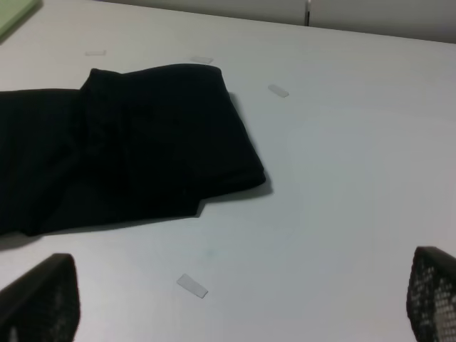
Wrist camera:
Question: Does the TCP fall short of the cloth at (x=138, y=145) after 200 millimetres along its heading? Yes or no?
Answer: Yes

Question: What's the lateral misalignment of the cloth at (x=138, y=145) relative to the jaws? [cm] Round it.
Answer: left: 10

